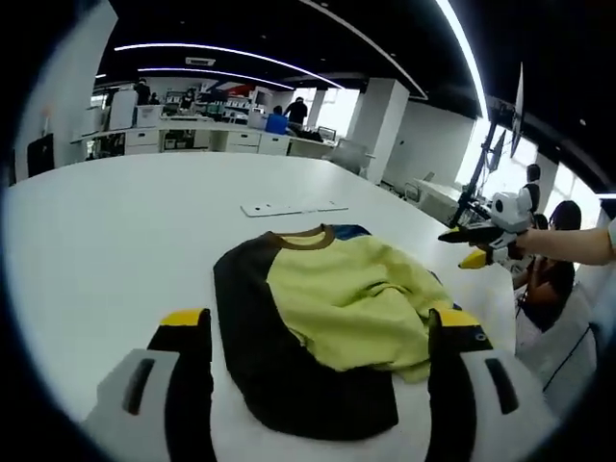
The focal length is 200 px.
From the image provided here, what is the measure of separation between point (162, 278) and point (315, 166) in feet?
2.866

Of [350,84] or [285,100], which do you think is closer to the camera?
[350,84]

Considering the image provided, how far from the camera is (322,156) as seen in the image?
2936mm

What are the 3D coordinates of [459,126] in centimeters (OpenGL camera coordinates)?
(327.3, 229.3, -340.1)

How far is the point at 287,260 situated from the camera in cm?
29.6

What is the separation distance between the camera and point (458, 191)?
376.0 cm

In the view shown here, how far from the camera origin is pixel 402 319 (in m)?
0.195

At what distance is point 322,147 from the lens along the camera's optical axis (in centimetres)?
284.4

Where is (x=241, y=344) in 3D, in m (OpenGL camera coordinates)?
(-0.070, -0.108, -0.154)

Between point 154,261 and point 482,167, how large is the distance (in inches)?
48.32

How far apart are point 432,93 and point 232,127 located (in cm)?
426.7

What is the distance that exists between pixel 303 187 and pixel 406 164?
15.544 feet

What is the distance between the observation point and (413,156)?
4376mm

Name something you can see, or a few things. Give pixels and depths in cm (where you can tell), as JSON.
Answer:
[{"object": "garment", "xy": [337, 308], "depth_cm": 19.9}, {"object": "round white table", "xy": [115, 231]}, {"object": "white power strip", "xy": [294, 207], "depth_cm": 47.7}]

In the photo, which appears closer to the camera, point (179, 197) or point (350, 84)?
point (179, 197)

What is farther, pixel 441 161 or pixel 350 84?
pixel 350 84

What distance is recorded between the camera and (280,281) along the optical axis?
0.830ft

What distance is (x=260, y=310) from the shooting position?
0.194 meters
